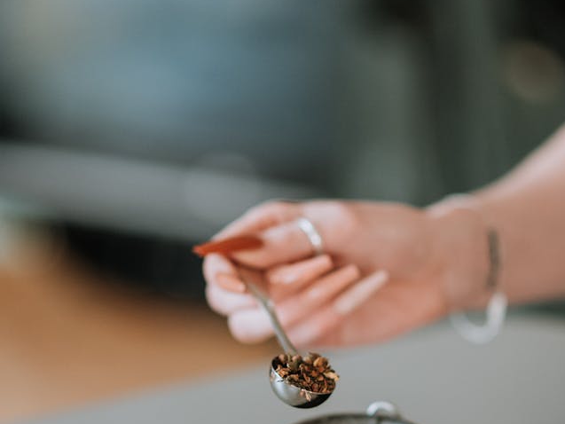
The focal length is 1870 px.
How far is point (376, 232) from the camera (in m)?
0.897
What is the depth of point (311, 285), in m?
0.885
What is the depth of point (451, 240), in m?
0.927
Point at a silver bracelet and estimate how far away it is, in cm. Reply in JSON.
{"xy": [491, 286], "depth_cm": 95.7}
